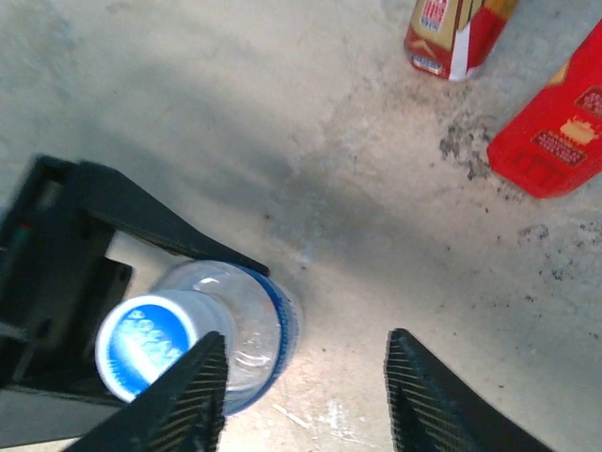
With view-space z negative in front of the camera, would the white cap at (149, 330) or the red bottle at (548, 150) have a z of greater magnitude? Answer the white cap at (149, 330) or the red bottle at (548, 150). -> the red bottle
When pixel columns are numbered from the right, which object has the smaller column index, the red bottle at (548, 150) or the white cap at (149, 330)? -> the red bottle
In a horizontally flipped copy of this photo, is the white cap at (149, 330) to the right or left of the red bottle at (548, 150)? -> right
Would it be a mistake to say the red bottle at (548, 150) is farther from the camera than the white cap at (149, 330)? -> no
